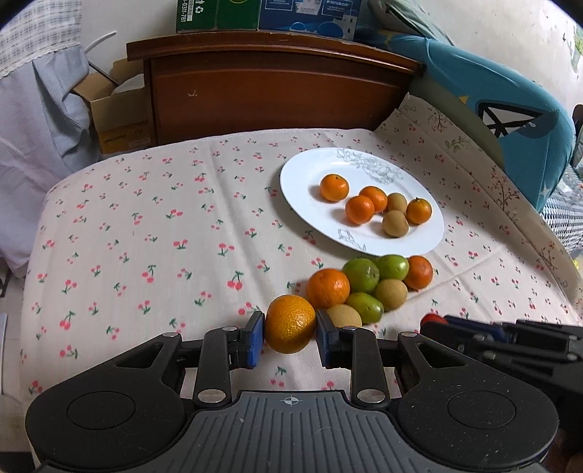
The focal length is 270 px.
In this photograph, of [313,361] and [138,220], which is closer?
[313,361]

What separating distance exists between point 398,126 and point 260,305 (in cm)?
41.4

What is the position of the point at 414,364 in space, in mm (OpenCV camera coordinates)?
(36, 34, 70)

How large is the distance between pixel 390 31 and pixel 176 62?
1.546 ft

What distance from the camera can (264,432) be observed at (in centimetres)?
4.8

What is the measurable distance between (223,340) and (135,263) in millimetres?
167

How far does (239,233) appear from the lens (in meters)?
0.253

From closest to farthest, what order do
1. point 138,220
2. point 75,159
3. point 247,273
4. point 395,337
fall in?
point 395,337 < point 247,273 < point 138,220 < point 75,159

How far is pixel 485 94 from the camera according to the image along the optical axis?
0.914 ft

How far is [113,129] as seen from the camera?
0.424 metres

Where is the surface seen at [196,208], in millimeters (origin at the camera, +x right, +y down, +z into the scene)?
(-100, -45, 268)

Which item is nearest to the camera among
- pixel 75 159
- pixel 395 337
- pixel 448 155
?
pixel 395 337

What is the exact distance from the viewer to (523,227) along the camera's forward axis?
28.2 centimetres

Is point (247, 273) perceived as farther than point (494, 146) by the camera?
No

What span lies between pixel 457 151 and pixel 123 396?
46.5 centimetres

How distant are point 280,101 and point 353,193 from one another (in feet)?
0.680

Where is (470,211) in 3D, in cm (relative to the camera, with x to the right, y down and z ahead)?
(26.9, -6.1, 34.5)

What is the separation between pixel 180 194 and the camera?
0.280m

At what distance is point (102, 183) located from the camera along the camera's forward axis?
27.6 cm

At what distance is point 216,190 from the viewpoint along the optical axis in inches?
11.48

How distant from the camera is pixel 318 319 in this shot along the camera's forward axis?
13.7cm

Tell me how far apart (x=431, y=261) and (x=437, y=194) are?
0.159m

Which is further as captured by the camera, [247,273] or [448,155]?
[448,155]
